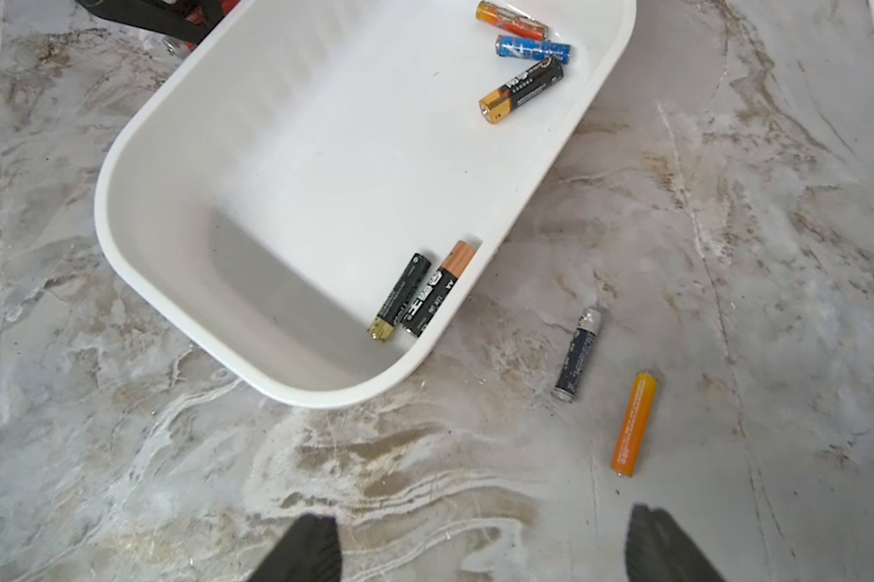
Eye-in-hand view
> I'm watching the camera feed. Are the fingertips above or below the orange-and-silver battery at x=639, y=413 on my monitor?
below
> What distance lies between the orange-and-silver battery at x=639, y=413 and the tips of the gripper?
about 17.5 cm
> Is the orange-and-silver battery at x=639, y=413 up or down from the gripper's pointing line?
down
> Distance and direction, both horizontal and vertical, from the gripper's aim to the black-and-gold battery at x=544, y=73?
right: 3.0 cm, up: 1.8 cm
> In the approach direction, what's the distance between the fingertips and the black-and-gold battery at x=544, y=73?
about 24.7 cm
